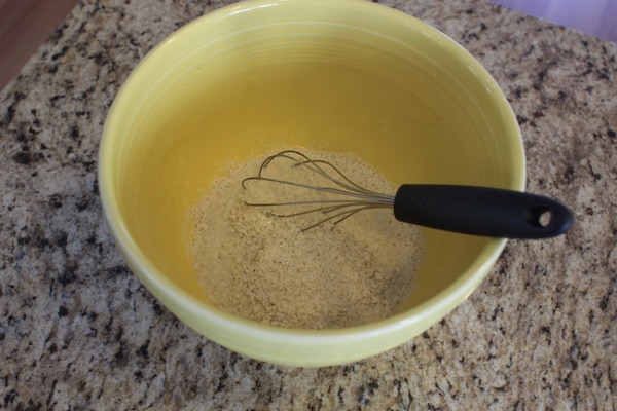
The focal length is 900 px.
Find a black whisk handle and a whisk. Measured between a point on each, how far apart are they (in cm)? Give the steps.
Black whisk handle: at (482, 211), depth ≈ 52.4 cm
Whisk: at (418, 202), depth ≈ 56.9 cm
Gap across the image ≈ 3.2 cm
Depth gap = 56.9 - 52.4 = 4.5 cm
Distance = √(gap across the image² + depth gap²) = √(3.2² + 4.5²) = 5.5 cm
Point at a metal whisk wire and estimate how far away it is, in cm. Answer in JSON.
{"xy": [324, 206], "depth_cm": 68.0}
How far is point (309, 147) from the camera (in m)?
0.72
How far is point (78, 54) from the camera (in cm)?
74.5
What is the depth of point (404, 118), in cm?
66.0
